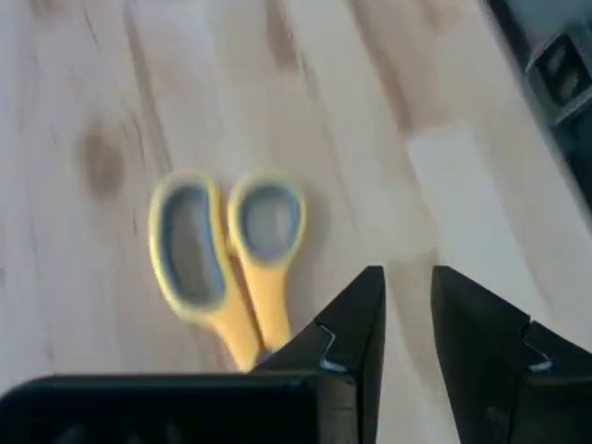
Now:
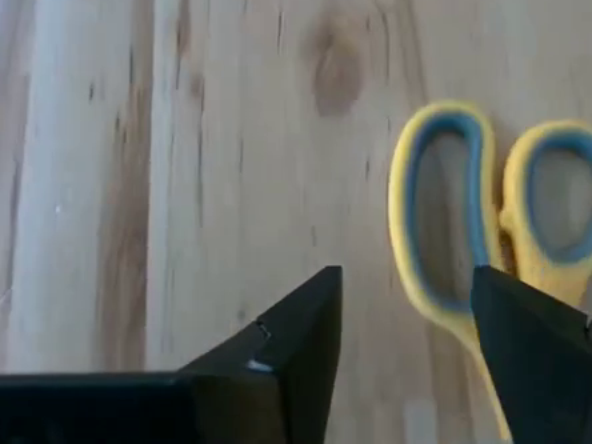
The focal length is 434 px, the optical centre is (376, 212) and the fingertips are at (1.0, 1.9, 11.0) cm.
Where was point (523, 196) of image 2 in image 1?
[240, 229]
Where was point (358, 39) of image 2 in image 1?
[118, 140]
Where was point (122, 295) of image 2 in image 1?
out of view
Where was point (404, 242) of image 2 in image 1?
[163, 270]
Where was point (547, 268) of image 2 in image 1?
[261, 273]
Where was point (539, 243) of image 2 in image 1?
[254, 258]
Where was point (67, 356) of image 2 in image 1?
out of view
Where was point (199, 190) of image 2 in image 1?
out of view
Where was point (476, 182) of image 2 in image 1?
[208, 223]
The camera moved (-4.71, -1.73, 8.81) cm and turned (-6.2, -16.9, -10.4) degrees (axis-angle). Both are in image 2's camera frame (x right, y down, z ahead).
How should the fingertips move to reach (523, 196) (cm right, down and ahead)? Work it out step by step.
Same point in image 1: (240, 229)
Lens distortion: small
With the camera's turn undone = (240, 229) rotated by (6.2, 16.9, 10.4) degrees = (375, 170)
Disparity in x = 375 - 523 = -148 px
Pixels from centre = 375 - 376 = -1 px
Depth = (focal length · move right - pixels from centre · move ahead) / disparity = (434 · (-4.71) - (-1) · 8.81) / (-148) = (-2044.14 - (-8.81)) / (-148) = -2035.33 / (-148) = 13.8 cm
Right of the camera = (x - centre x) · depth / focal length = (523 - 376) · 13.8 / 434 = 4.7 cm
Down from the camera = (y - centre y) · depth / focal length = (196 - 212) · 13.8 / 434 = -0.5 cm
From the fingertips = (right, down, depth) - fingertips = (4.7, -0.5, 13.8) - (1.0, 1.9, 11.0) = (3.7, -2.4, 2.8) cm
If I closed now, would that point be between the fingertips? no
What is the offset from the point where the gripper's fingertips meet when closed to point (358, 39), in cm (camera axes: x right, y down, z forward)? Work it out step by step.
Same point in image 1: (118, 140)
Lens distortion: small
With the camera's turn undone = (118, 140) rotated by (6.2, 16.9, 10.4) degrees = (283, 71)
Disparity in x = 283 - 358 = -75 px
Pixels from centre = 283 - 376 = -93 px
Depth = (focal length · move right - pixels from centre · move ahead) / disparity = (434 · (-4.71) - (-93) · 8.81) / (-75) = (-2044.14 - (-819.33)) / (-75) = -1224.81 / (-75) = 16.3 cm
Right of the camera = (x - centre x) · depth / focal length = (358 - 376) · 16.3 / 434 = -0.7 cm
Down from the camera = (y - centre y) · depth / focal length = (39 - 212) · 16.3 / 434 = -6.5 cm
From the fingertips = (right, down, depth) - fingertips = (-0.7, -6.5, 16.3) - (1.0, 1.9, 11.0) = (-1.7, -8.4, 5.3) cm
If I closed now, would that point be between the fingertips? no
